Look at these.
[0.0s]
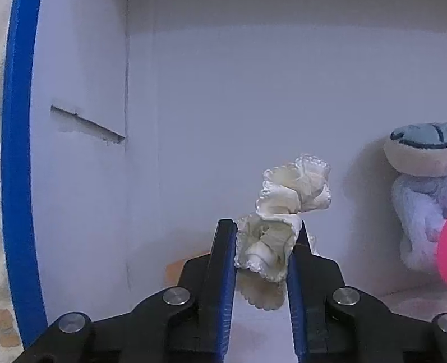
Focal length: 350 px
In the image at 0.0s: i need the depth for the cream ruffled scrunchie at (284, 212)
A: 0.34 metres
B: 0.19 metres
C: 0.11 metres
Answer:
C
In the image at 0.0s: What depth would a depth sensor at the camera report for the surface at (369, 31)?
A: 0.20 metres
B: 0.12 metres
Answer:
A
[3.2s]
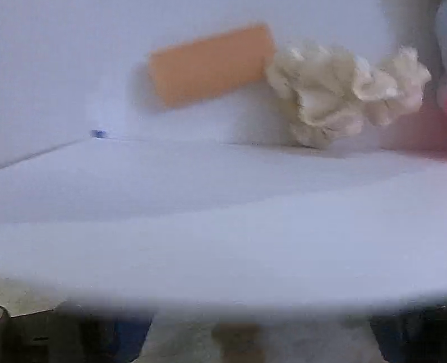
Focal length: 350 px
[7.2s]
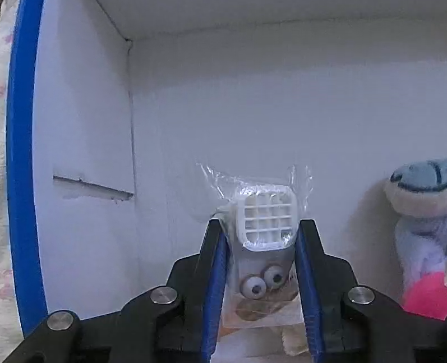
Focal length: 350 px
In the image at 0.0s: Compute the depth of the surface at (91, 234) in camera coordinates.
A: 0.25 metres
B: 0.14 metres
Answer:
B
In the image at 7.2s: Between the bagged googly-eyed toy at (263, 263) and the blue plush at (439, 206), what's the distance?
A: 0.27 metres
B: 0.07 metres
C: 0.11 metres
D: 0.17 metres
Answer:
C
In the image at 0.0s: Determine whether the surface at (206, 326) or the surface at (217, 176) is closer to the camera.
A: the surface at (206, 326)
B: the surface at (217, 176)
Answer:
A
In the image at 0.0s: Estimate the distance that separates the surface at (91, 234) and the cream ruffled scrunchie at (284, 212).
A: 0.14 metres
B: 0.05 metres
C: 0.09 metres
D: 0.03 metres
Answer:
C
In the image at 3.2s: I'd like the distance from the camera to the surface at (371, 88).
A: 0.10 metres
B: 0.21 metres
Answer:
A
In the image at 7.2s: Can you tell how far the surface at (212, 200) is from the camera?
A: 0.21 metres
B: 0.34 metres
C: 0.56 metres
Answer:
A
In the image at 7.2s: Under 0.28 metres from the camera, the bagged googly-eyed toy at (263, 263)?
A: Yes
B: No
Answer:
A
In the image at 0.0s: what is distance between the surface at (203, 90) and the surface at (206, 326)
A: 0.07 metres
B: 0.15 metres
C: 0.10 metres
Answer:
B
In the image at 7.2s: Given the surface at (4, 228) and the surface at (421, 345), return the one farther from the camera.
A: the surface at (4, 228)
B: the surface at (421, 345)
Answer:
A
